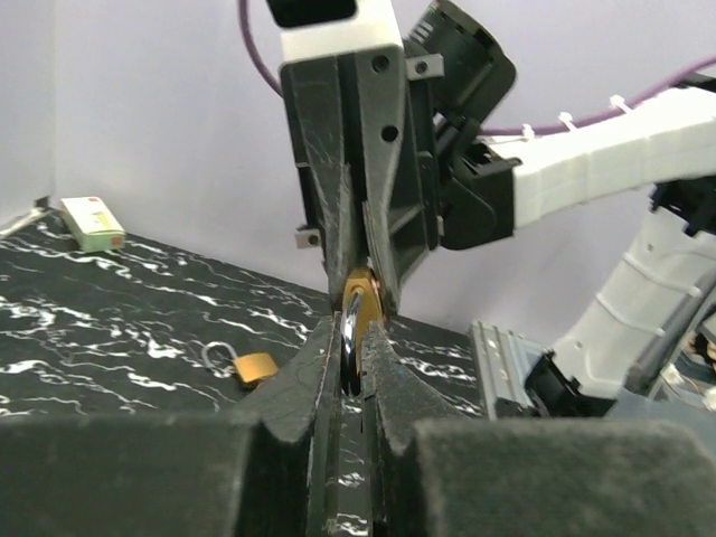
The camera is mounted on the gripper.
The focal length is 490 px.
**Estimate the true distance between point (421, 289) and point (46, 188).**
about 644 millimeters

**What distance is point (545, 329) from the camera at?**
about 845 millimeters

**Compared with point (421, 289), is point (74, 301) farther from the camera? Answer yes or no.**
no

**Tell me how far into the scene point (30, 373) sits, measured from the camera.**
about 496 millimeters

